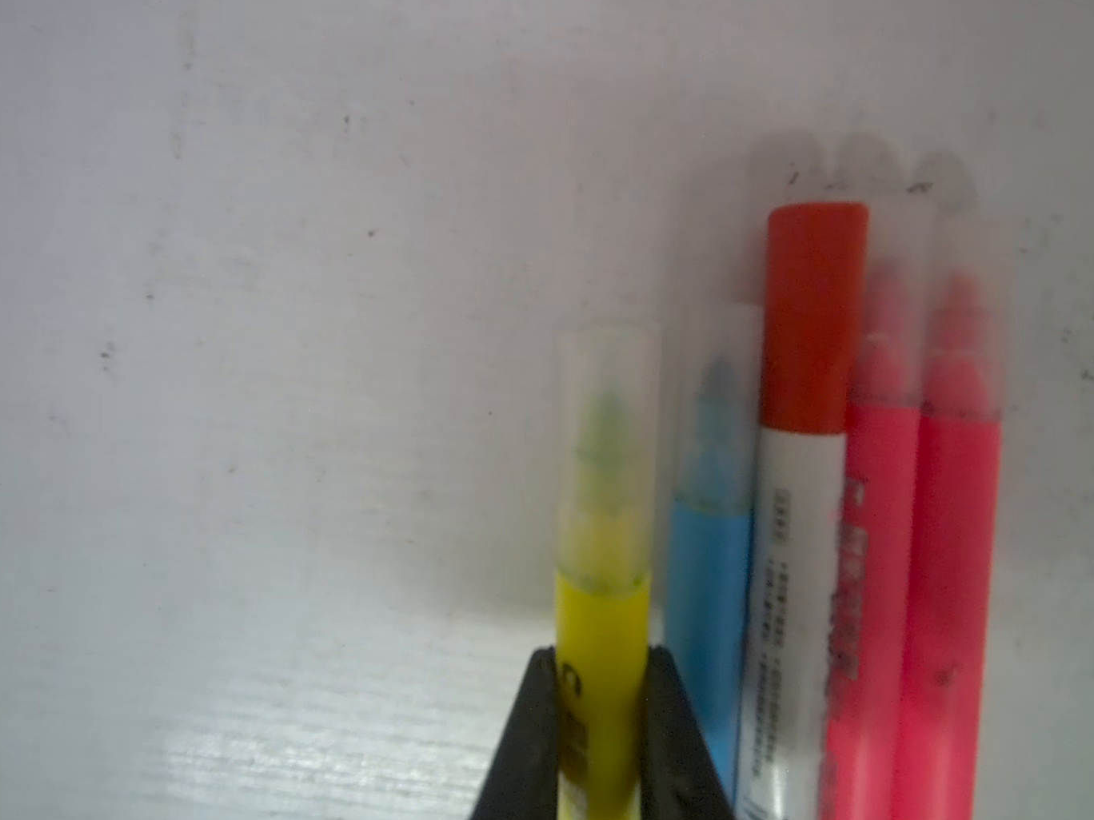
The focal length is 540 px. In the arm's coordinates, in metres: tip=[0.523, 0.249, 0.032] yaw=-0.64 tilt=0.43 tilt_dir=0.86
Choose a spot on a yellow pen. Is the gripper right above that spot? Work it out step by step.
Yellow pen: at (600, 799)
Where the gripper would land: (595, 674)
Gap right in the picture ≈ 0.000 m
Gap up in the picture ≈ -0.009 m
Picture right, in the arm's axes = (cos(yaw), sin(yaw)) = (cos(-0.64), sin(-0.64)) = (0.802, -0.597)
Picture up, in the arm's axes = (-sin(yaw), cos(yaw)) = (0.597, 0.802)
Move = gap right × picture right + gap up × picture up = 0.000 × (0.802, -0.597) + (-0.009) × (0.597, 0.802) = (-0.005, -0.007) m
New position = tip + move = (0.523, 0.249) + (-0.005, -0.007) = (0.518, 0.242) m
Length of the move = √((-0.005)² + (-0.007)²) = 0.009 m
Lined up (within 0.02 m)? 0.009 < 0.02, so yes
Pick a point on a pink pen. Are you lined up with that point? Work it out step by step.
Pink pen: at (952, 509)
Where the gripper would land: (595, 674)
Gap right in the picture ≈ 0.067 m
Gap up in the picture ≈ 0.025 m
Picture right, in the arm's axes = (cos(yaw), sin(yaw)) = (cos(-0.64), sin(-0.64)) = (0.802, -0.597)
Picture up, in the arm's axes = (-sin(yaw), cos(yaw)) = (0.597, 0.802)
Move = gap right × picture right + gap up × picture up = 0.067 × (0.802, -0.597) + 0.025 × (0.597, 0.802) = (0.069, -0.020) m
New position = tip + move = (0.523, 0.249) + (0.069, -0.020) = (0.592, 0.229) m
Length of the move = √(0.069² + (-0.020)²) = 0.072 m
Lined up (within 0.02 m)? 0.072 ≥ 0.02, so no
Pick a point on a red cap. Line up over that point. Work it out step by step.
Red cap: at (819, 229)
Where the gripper would land: (595, 674)
Gap right in the picture ≈ 0.039 m
Gap up in the picture ≈ 0.073 m
Picture right, in the arm's axes = (cos(yaw), sin(yaw)) = (cos(-0.64), sin(-0.64)) = (0.802, -0.597)
Picture up, in the arm's axes = (-sin(yaw), cos(yaw)) = (0.597, 0.802)
Move = gap right × picture right + gap up × picture up = 0.039 × (0.802, -0.597) + 0.073 × (0.597, 0.802) = (0.075, 0.035) m
New position = tip + move = (0.523, 0.249) + (0.075, 0.035) = (0.598, 0.284) m
Length of the move = √(0.075² + 0.035²) = 0.083 m
Lined up to begin with (within 0.02 m)? 0.083 ≥ 0.02, so no
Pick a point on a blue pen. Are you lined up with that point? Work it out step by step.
Blue pen: at (723, 340)
Where the gripper would land: (595, 674)
Gap right in the picture ≈ 0.025 m
Gap up in the picture ≈ 0.055 m
Picture right, in the arm's axes = (cos(yaw), sin(yaw)) = (cos(-0.64), sin(-0.64)) = (0.802, -0.597)
Picture up, in the arm's axes = (-sin(yaw), cos(yaw)) = (0.597, 0.802)
Move = gap right × picture right + gap up × picture up = 0.025 × (0.802, -0.597) + 0.055 × (0.597, 0.802) = (0.053, 0.029) m
New position = tip + move = (0.523, 0.249) + (0.053, 0.029) = (0.576, 0.278) m
Length of the move = √(0.053² + 0.029²) = 0.060 m
Lined up (within 0.02 m)? 0.060 ≥ 0.02, so no
